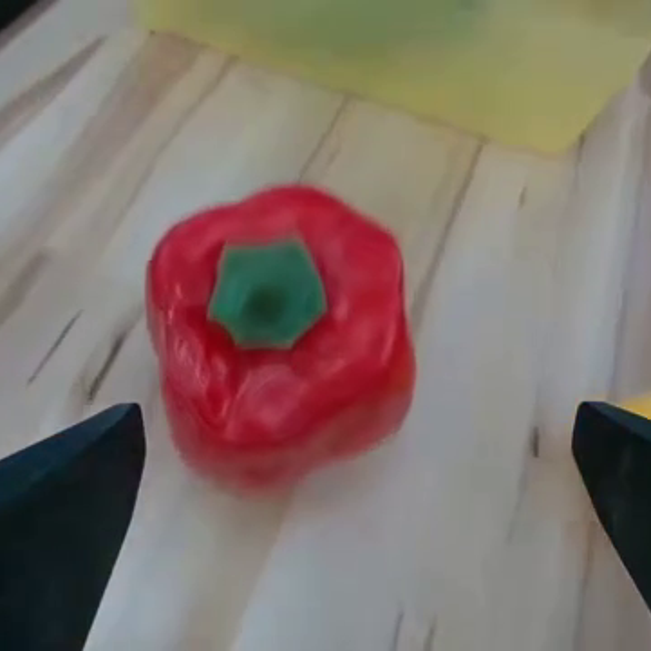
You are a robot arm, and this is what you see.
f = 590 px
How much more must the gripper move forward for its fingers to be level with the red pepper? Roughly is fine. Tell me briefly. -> 0.04 metres more.
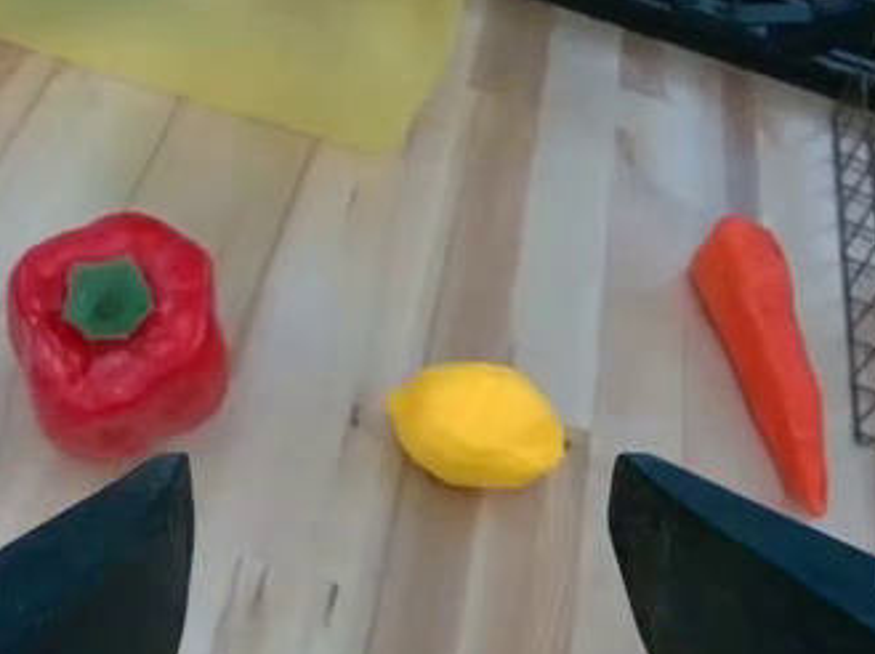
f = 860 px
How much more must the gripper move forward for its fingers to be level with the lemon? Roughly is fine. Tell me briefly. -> 0.20 metres more.
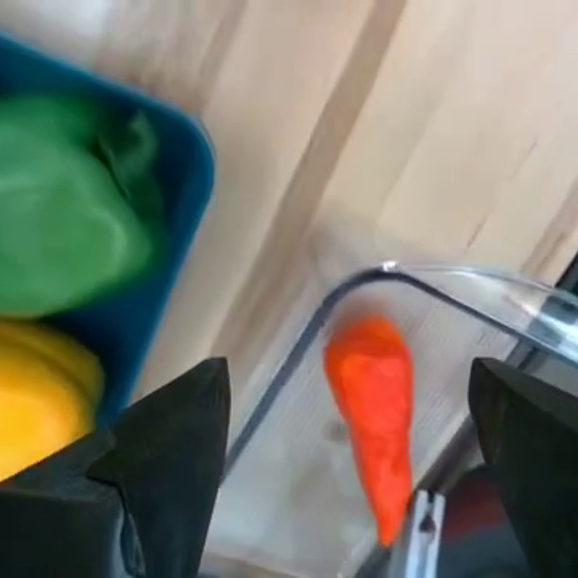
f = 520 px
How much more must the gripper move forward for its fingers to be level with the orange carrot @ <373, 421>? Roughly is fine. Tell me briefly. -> 0.12 metres more.
